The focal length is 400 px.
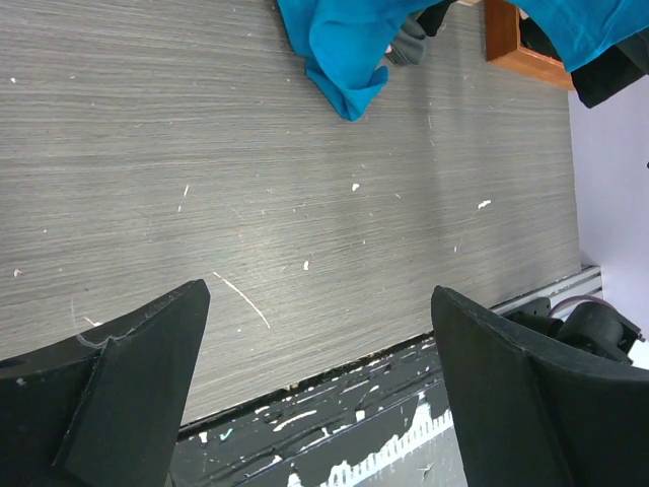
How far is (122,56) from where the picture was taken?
31.6cm

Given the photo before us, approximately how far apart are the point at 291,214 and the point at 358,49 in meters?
0.177

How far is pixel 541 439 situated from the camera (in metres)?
0.075

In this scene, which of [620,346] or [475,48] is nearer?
[620,346]

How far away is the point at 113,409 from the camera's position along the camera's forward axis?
84 millimetres

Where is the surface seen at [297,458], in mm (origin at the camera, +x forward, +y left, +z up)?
(401, 27, -216)

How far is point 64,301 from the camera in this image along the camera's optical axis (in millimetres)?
294

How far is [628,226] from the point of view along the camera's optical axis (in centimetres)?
72.0

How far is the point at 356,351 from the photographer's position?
17.55 inches

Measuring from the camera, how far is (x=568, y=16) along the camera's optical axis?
0.262 m

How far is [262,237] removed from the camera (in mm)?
383

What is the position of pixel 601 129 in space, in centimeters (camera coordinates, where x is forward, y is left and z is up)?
(70.7, -49.9, 20.9)

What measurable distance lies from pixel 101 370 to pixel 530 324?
0.602 metres

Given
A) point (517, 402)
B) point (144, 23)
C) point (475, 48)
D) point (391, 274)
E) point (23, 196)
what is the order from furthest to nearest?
point (475, 48) > point (391, 274) > point (144, 23) > point (23, 196) > point (517, 402)

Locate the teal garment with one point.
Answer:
(340, 51)

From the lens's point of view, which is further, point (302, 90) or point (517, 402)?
point (302, 90)

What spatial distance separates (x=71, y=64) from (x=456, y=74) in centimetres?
45.8

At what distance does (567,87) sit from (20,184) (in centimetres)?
80.7
